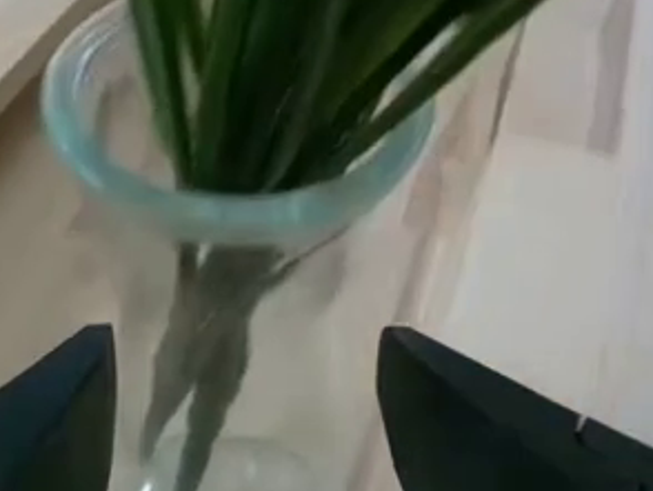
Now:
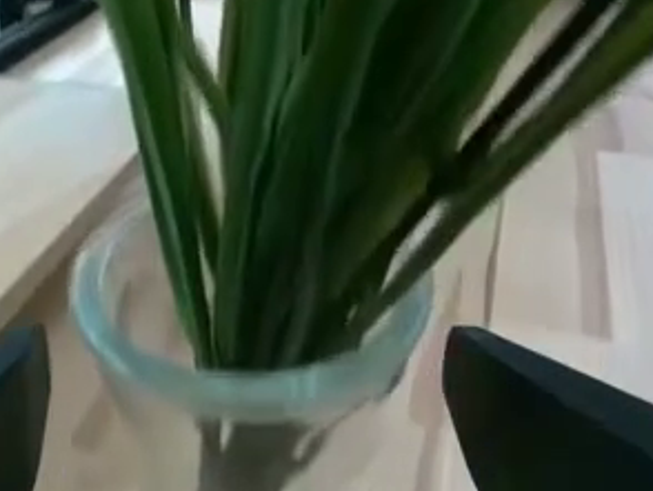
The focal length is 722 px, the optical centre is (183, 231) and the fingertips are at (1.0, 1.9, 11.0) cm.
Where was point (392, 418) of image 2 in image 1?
[380, 230]
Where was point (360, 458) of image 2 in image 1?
[335, 284]
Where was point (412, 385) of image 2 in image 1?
[409, 194]
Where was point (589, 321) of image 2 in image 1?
[597, 135]
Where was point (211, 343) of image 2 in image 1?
[192, 161]
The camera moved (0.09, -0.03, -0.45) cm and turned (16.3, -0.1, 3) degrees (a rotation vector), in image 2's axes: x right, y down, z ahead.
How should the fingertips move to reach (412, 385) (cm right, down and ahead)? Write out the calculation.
In image 1: (409, 194)
Lens distortion: small
Without the rotation = (409, 194) rotated by (-16.3, 0.1, -3) degrees = (419, 390)
Parallax in x = 419 − 412 = 7 px, too small to triangulate
Depth by eye ≈ 28.4 cm
Right of the camera = (x − centre x) × depth ÷ focal length = (412 − 183) × 28.4 ÷ 722 = 9.0 cm
Down from the camera = (y − centre y) × depth ÷ focal length = (385 − 231) × 28.4 ÷ 722 = 6.1 cm
Offset = (right, down, depth) − fingertips = (9.0, 6.1, 28.4) − (1.0, 1.9, 11.0) = (8.0, 4.2, 17.4) cm
Between the fingers? no
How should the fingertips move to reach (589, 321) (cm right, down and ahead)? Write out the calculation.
In image 1: (597, 135)
Lens distortion: small
Without the rotation = (597, 135) rotated by (-16.3, 0.1, -3) degrees = (598, 320)
Parallax in x = 598 − 589 = 9 px, too small to triangulate
Depth by eye ≈ 30.2 cm
Right of the camera = (x − centre x) × depth ÷ focal length = (589 − 183) × 30.2 ÷ 722 = 17.0 cm
Down from the camera = (y − centre y) × depth ÷ focal length = (321 − 231) × 30.2 ÷ 722 = 3.8 cm
Offset = (right, down, depth) − fingertips = (17.0, 3.8, 30.2) − (1.0, 1.9, 11.0) = (16.0, 1.9, 19.2) cm
Between the fingers? no
